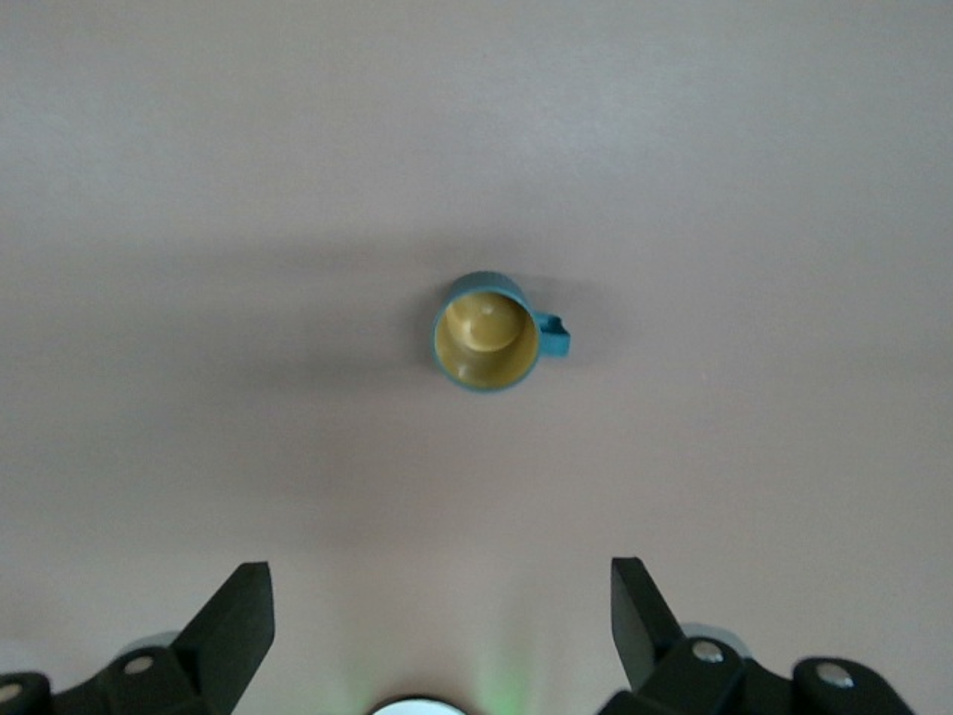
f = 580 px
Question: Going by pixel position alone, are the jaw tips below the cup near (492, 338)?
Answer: Yes.

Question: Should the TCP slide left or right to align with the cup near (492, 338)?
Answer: Right, I think.

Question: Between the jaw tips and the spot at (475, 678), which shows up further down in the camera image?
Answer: The spot at (475, 678) is further down in the camera image.

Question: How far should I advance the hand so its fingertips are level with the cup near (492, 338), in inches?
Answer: Estimated 14.3 in.

